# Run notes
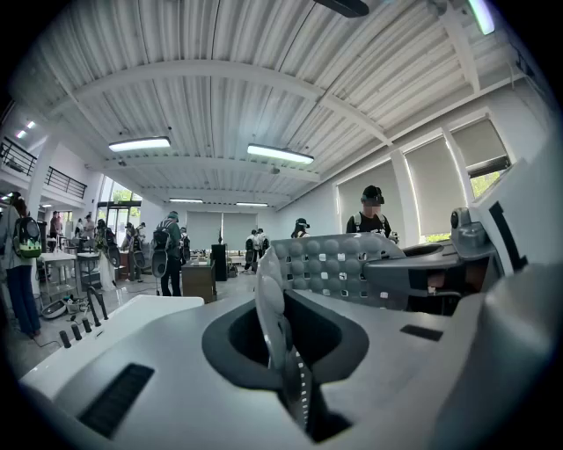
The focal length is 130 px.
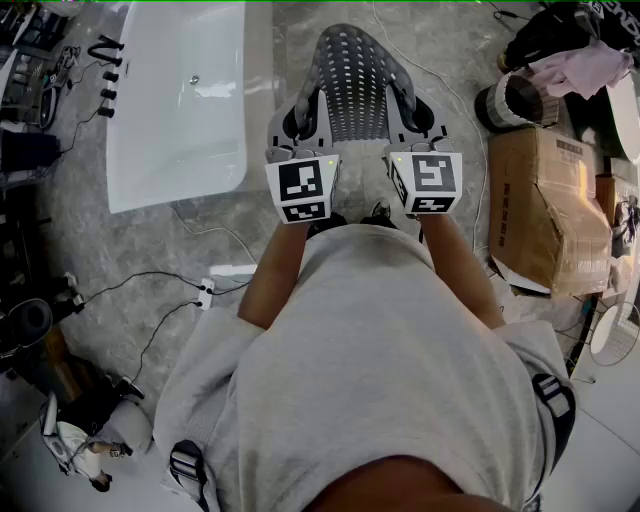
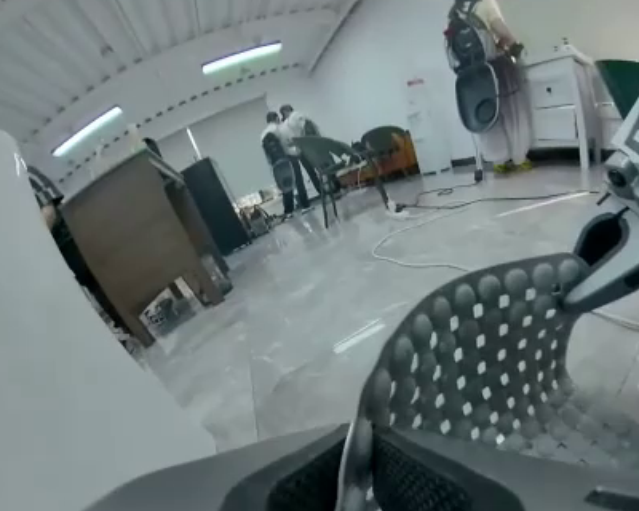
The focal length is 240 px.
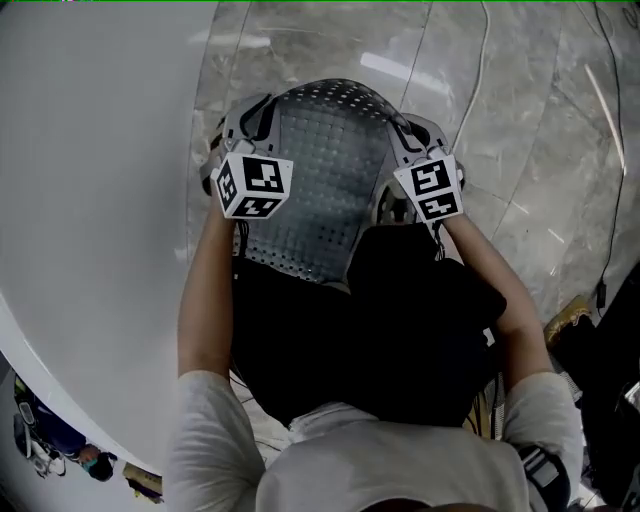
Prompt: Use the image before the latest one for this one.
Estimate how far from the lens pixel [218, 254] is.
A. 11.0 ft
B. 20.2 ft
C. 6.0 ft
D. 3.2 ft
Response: C

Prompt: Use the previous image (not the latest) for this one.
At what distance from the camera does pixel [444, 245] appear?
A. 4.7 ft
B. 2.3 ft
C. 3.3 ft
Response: B

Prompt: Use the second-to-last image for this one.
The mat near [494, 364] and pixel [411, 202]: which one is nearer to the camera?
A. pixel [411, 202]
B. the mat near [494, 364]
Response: B

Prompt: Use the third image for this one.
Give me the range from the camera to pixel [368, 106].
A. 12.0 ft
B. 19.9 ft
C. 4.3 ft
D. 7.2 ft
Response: A

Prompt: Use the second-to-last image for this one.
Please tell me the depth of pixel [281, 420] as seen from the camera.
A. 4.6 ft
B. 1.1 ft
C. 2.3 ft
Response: B

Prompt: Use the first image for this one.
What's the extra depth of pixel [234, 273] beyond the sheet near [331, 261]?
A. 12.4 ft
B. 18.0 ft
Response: A

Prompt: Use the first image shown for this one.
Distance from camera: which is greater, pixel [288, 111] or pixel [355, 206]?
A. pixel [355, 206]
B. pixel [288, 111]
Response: A

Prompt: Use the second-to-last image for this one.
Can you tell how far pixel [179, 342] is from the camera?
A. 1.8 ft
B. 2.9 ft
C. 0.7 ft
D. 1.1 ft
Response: B

